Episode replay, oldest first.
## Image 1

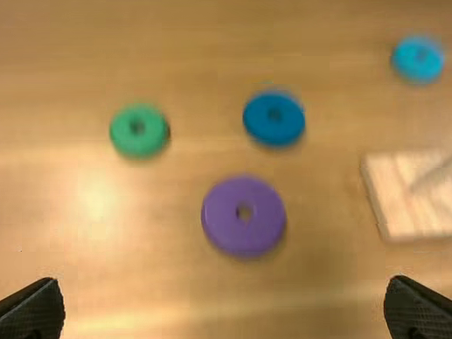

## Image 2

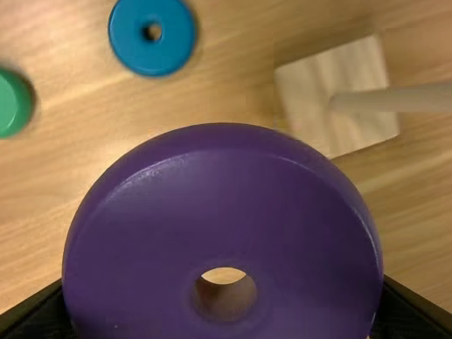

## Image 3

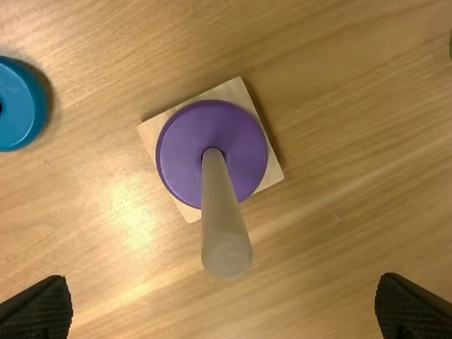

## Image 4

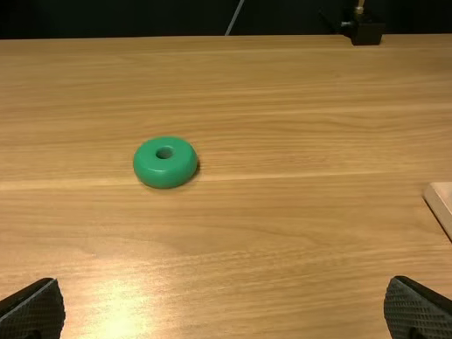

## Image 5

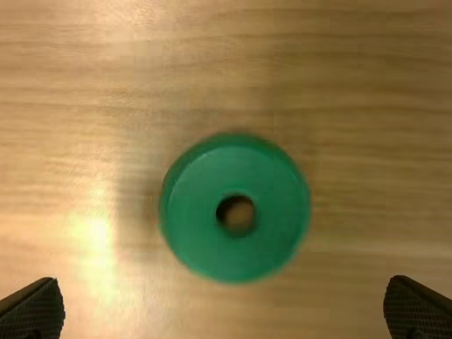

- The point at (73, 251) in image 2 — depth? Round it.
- 3 inches
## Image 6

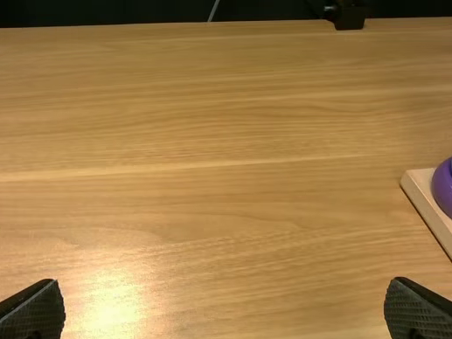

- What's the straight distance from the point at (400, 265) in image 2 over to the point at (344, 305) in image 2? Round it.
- 12 inches
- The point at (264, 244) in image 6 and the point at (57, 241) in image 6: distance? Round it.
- 6 inches
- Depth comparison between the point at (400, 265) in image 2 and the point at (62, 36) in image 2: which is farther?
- the point at (400, 265) in image 2
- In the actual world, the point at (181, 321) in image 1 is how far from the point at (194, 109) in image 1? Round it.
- 9 inches
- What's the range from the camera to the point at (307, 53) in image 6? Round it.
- 19 inches
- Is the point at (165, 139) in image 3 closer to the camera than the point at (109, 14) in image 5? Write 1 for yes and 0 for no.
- 0
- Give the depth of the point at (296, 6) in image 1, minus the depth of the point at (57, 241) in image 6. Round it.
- 9 inches
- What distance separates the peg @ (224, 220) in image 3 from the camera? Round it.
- 5 inches
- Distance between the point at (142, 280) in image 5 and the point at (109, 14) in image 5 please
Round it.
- 4 inches
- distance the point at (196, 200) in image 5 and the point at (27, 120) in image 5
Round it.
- 3 inches
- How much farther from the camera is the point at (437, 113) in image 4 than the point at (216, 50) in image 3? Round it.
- 6 inches
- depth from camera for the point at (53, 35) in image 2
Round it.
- 11 inches
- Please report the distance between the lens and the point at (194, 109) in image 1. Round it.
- 15 inches
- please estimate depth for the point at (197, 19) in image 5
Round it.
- 5 inches
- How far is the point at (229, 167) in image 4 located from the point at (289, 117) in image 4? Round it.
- 4 inches
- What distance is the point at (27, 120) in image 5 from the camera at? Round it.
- 5 inches
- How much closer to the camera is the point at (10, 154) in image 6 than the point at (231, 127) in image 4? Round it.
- 2 inches
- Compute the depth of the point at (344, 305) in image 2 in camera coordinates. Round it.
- 3 inches
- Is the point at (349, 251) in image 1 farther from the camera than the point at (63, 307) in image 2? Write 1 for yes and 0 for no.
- 1
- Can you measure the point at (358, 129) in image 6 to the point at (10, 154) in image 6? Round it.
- 14 inches
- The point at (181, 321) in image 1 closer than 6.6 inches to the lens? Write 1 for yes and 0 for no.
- 0
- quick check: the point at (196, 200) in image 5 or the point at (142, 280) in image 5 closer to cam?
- the point at (196, 200) in image 5
